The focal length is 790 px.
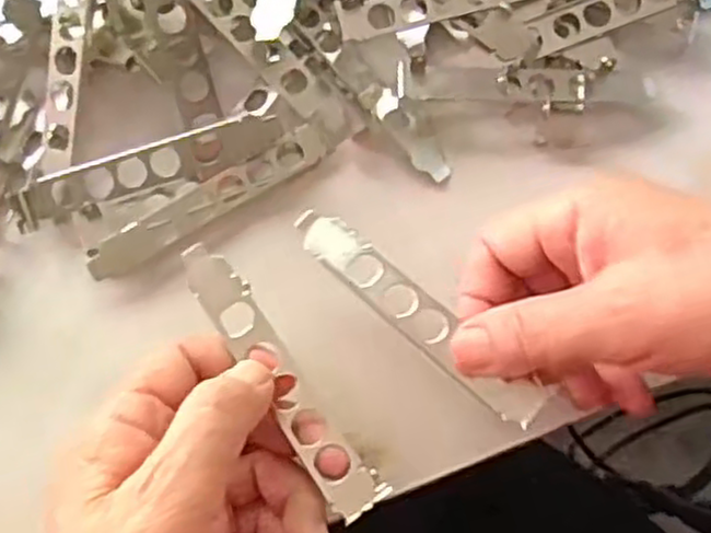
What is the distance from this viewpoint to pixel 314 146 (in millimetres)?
366

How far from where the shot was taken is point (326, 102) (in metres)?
0.37

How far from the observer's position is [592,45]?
36.7 cm

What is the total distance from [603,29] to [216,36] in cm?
18.3

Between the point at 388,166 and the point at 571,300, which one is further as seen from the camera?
the point at 388,166

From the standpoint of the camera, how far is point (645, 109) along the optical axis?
14.52 inches

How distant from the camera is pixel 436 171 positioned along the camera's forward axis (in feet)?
1.20

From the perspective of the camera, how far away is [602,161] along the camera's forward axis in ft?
1.21

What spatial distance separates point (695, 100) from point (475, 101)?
0.350ft

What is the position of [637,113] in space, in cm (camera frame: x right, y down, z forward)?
(13.3, -7.3, 36.8)

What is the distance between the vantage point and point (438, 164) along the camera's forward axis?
1.199ft

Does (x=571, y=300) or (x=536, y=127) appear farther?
(x=536, y=127)

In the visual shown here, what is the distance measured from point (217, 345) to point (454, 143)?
5.69 inches

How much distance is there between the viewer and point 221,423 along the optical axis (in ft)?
0.89

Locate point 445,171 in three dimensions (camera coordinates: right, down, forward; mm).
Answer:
(42, -45, 366)

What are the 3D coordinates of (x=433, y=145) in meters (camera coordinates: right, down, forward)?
(0.037, -0.057, 0.367)

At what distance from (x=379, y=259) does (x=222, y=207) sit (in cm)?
8.1

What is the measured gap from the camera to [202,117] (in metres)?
0.35

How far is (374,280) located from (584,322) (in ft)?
0.29

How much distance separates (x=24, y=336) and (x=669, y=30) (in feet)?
1.07

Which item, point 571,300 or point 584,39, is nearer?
point 571,300
